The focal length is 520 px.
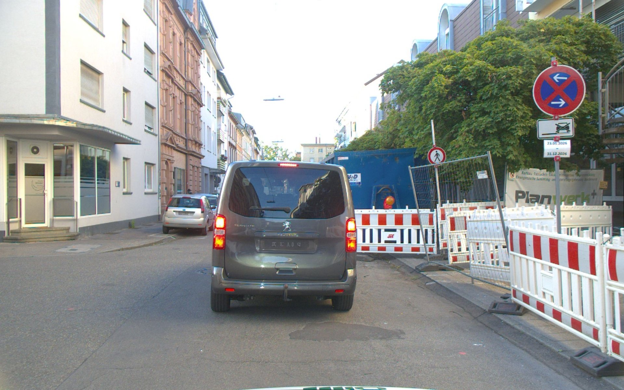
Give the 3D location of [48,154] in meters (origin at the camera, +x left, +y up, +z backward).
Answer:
(8.71, 1.15, -17.02)

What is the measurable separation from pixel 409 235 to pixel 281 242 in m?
8.18

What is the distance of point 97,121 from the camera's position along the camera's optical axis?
18.8 meters

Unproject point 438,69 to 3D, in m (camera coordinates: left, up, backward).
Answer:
(-2.85, 2.75, -12.36)

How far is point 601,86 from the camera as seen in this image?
36.2ft

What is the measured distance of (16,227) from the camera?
16.1 meters

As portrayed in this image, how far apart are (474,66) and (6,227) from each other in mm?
13725

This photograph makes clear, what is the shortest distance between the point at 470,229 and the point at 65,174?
17587mm

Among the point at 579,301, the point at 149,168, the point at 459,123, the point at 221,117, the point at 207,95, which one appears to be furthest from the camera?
the point at 221,117

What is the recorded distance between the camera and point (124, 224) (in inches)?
858

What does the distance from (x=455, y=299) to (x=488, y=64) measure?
589cm

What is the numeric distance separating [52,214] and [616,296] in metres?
16.8

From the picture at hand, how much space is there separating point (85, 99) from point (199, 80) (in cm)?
2149

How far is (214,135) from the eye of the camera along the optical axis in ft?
166

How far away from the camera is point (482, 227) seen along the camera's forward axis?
838cm

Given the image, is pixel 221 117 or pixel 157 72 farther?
pixel 221 117

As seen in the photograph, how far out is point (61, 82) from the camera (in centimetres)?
1592

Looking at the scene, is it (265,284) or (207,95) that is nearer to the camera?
(265,284)

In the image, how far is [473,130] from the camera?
451 inches

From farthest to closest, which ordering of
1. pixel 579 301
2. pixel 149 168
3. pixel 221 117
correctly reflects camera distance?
pixel 221 117 → pixel 149 168 → pixel 579 301

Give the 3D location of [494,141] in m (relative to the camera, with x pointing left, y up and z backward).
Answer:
(-3.77, 1.02, -11.13)

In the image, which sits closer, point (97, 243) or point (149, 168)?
point (97, 243)

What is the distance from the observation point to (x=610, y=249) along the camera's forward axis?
14.7 ft
